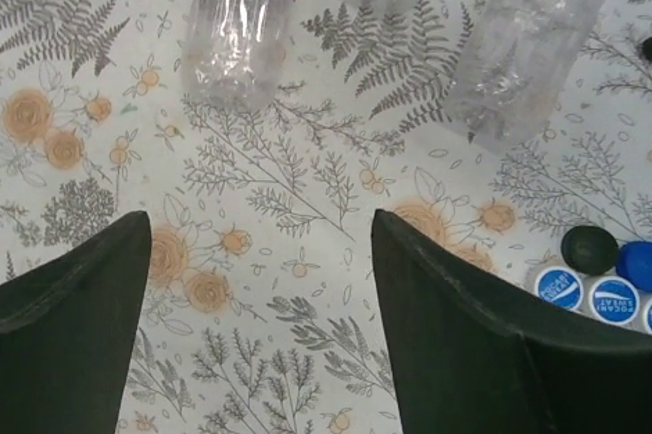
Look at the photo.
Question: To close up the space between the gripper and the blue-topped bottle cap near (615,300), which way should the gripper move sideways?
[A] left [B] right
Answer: B

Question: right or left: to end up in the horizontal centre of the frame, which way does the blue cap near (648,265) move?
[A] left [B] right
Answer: A

